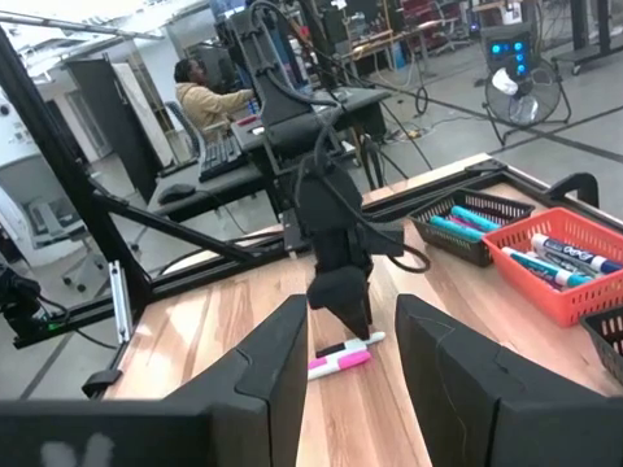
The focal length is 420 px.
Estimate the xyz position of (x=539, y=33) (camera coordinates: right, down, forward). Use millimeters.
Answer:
(1882, -1656, 3460)

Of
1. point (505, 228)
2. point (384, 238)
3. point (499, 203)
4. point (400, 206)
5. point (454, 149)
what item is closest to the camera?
point (384, 238)

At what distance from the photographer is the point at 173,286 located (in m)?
0.83

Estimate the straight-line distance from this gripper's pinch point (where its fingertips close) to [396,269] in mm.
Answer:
550

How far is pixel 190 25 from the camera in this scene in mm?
4072

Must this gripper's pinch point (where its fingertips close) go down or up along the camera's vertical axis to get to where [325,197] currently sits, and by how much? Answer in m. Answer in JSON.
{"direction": "up", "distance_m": 0.054}

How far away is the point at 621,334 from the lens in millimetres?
377

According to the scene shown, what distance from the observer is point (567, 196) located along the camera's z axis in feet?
2.10

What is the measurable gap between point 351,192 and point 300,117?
12.3 cm

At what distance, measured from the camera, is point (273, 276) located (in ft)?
2.48

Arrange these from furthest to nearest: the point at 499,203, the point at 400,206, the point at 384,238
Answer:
1. the point at 400,206
2. the point at 499,203
3. the point at 384,238

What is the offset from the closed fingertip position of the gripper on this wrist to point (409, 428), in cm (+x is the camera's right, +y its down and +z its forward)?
(8.2, 16.6, 28.8)

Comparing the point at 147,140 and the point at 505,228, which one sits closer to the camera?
the point at 505,228

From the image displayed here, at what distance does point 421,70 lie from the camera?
4.56m

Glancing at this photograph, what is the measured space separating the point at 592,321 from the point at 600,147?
9.568 feet

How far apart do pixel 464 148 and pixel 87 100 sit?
305.5 centimetres

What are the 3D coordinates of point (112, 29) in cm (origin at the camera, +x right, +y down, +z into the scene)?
(-187.1, -192.0, 394.3)

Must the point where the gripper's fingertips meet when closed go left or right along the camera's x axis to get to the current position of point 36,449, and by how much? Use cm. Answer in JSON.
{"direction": "left", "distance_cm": 3.5}

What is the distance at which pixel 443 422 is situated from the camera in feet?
0.26

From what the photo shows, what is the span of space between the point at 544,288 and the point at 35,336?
2.933 ft

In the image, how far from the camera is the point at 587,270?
1.522 feet

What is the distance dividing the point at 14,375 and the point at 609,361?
2.94m

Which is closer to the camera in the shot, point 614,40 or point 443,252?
point 443,252

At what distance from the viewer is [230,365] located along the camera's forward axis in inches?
2.72

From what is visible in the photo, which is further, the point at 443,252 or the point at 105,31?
the point at 105,31

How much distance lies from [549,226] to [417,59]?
4543 mm

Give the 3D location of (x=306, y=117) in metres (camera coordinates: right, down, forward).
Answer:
(-0.005, -0.131, 0.479)
